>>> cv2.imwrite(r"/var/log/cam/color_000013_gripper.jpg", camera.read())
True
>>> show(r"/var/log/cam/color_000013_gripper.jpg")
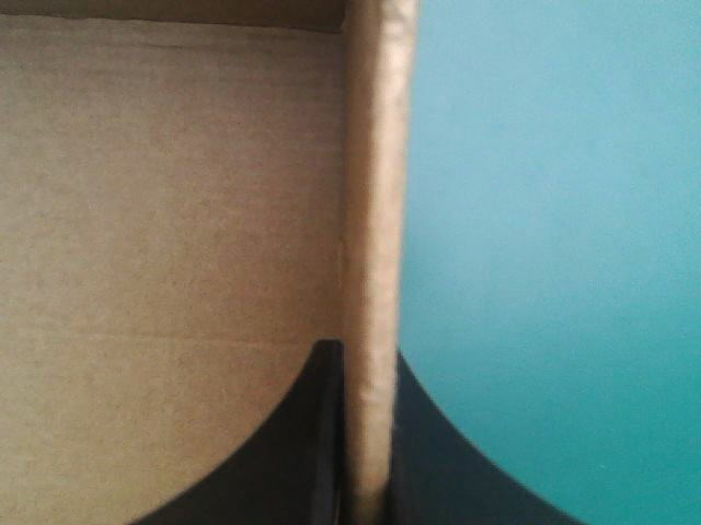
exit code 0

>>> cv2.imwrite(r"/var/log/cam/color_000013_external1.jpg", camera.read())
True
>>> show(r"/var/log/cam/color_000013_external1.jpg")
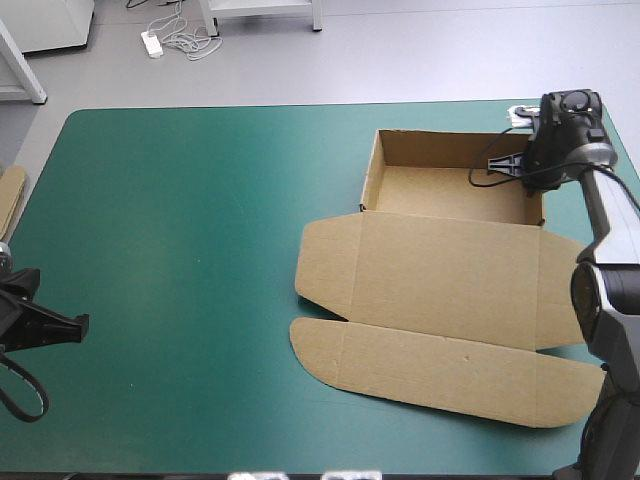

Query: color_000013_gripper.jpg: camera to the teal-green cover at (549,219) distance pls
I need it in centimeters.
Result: 20.9
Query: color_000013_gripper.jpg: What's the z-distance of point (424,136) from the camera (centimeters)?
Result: 20.0
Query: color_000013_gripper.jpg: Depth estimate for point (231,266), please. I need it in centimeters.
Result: 16.9
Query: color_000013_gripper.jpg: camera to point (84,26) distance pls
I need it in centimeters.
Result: 15.4
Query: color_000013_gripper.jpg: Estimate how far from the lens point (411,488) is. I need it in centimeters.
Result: 6.7
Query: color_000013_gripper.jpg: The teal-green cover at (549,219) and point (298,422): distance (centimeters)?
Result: 15.5
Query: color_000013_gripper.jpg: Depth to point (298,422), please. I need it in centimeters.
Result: 8.4
